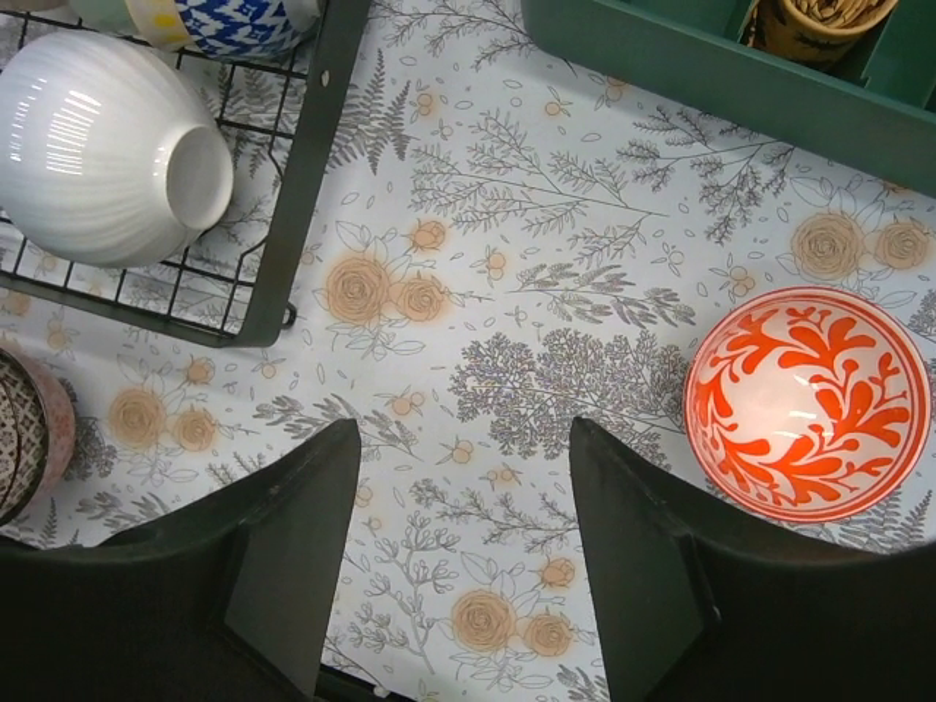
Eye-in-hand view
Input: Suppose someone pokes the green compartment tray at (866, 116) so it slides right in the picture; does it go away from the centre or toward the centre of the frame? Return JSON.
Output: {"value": "away from the centre"}
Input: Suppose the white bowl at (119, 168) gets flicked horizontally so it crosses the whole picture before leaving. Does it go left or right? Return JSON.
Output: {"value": "right"}
